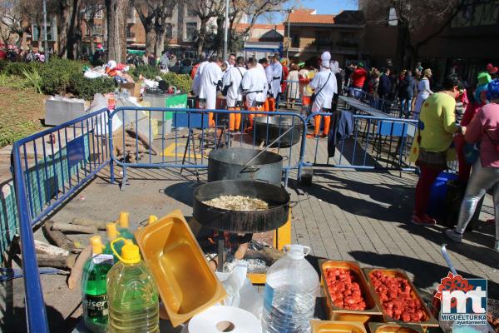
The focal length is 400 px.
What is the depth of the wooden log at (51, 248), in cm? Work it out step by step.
Edges: (34, 243), (69, 253)
Real size ≈ 39.5 cm
Apparent size = √((69 - 34)² + (253 - 243)²) = 36 px
Distance from the camera = focal length · real size / apparent size = 400 · 39.5 / 36 = 438.9 cm
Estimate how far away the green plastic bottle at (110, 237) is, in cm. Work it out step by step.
Edges: (113, 222), (110, 254)
Real size ≈ 18.4 cm
Apparent size = √((113 - 110)² + (254 - 222)²) = 32 px
Distance from the camera = focal length · real size / apparent size = 400 · 18.4 / 32 = 230.0 cm
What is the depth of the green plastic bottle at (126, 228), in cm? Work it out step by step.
Edges: (121, 211), (128, 239)
Real size ≈ 17.6 cm
Apparent size = √((128 - 121)² + (239 - 211)²) = 29 px
Distance from the camera = focal length · real size / apparent size = 400 · 17.6 / 29 = 242.8 cm
